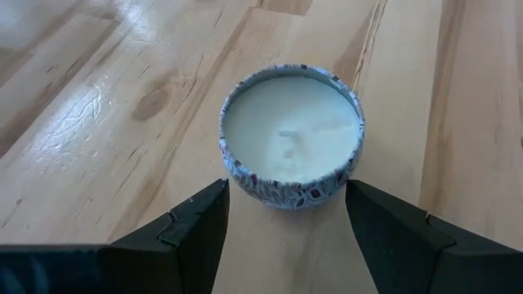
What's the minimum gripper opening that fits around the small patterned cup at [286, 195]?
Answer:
6 centimeters
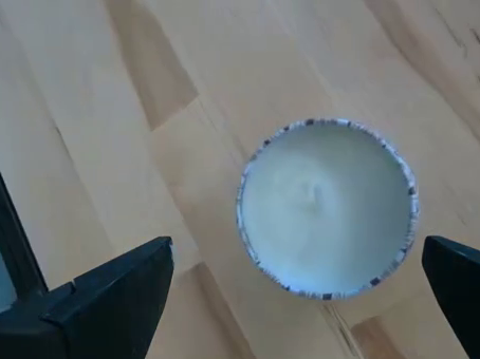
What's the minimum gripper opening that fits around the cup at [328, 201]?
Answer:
6 centimeters
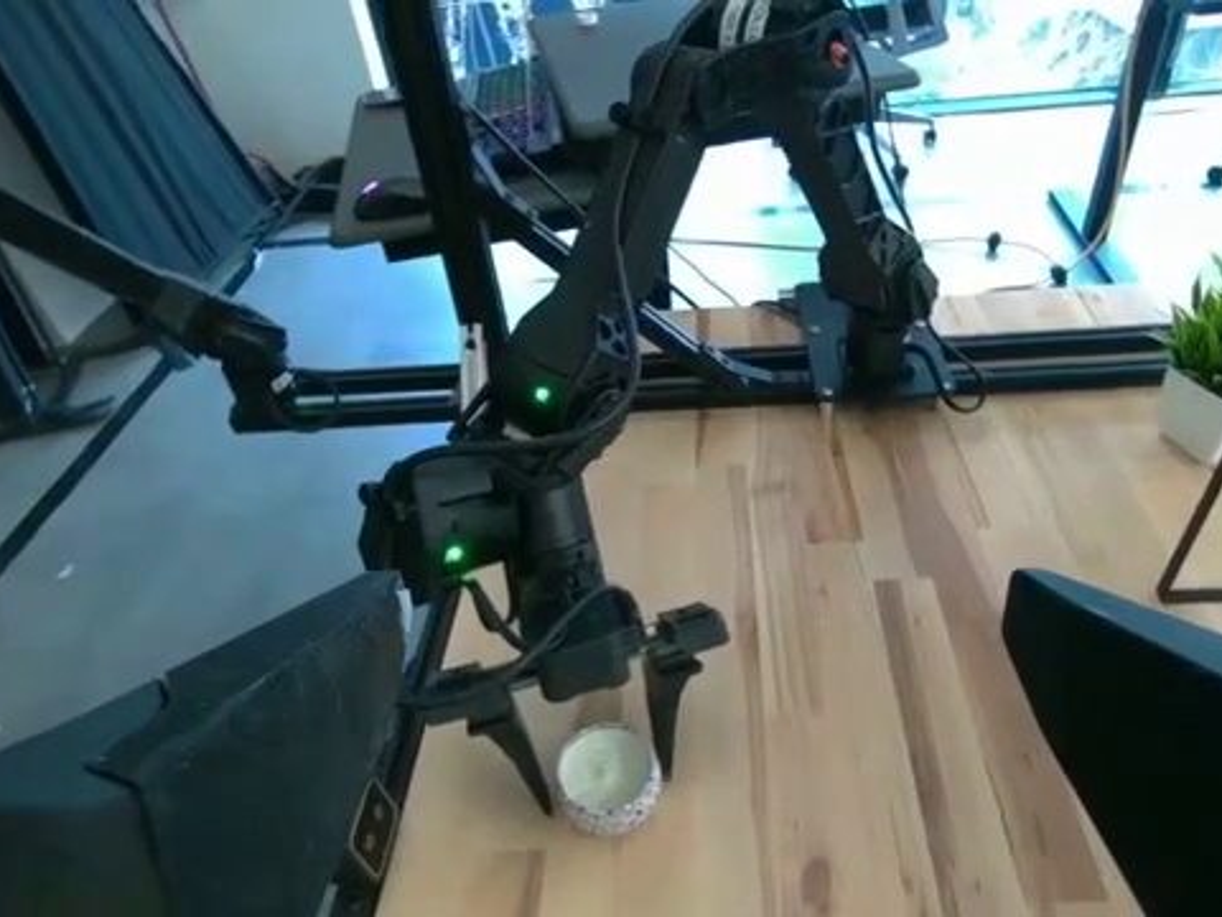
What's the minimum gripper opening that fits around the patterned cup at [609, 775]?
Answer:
6 centimeters
